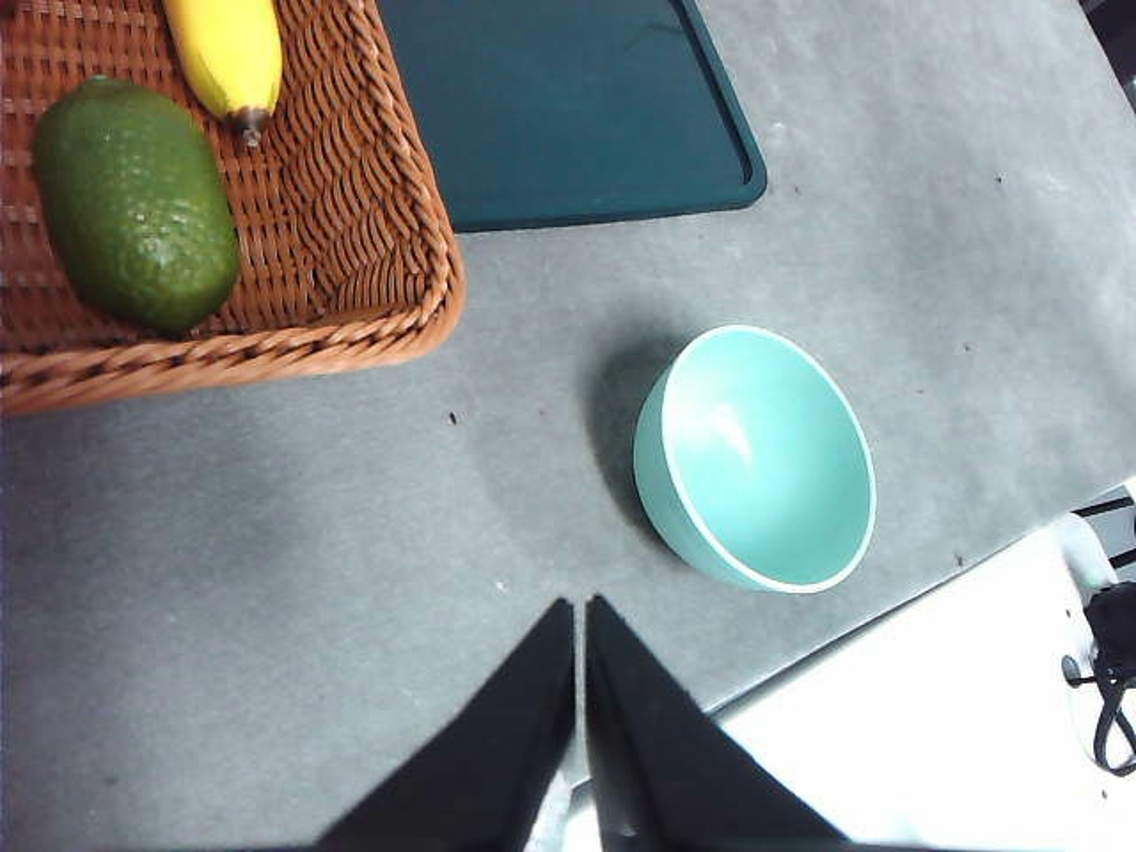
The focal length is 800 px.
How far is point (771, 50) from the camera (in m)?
0.559
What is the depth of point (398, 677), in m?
0.293
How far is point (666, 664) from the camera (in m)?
0.356
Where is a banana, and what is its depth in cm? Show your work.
Location: (231, 52)
Edge pixels: (183, 73), (281, 73)
Size in the image = 281 − 183 = 98 px
Physical size ≈ 3.4 cm
Distance from the camera = focal length × physical size / size in the image = 800 × 3.4 / 98 = 27.8 cm
